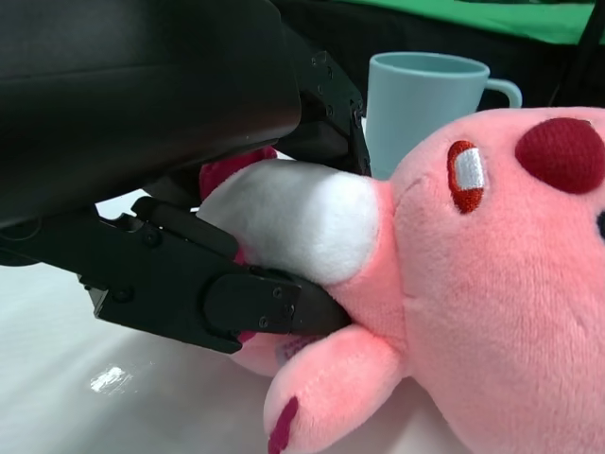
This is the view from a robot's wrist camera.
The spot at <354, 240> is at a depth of 10.9 cm.
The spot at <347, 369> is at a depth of 10.3 cm.
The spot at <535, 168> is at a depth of 8.9 cm.
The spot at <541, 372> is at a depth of 7.8 cm.
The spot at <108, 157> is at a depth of 6.1 cm.
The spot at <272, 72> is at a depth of 8.4 cm.
